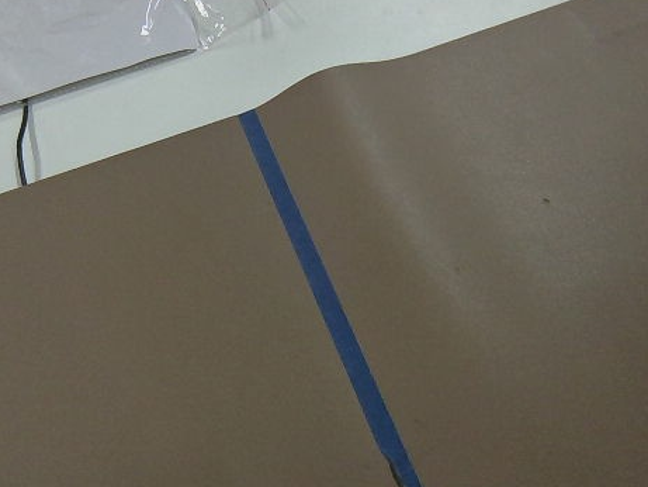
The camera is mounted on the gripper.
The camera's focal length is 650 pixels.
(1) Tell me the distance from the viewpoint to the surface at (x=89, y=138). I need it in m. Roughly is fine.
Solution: 0.50 m
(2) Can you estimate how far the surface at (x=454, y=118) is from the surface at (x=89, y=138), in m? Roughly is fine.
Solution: 0.29 m
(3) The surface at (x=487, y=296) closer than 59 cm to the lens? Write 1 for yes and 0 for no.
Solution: 1
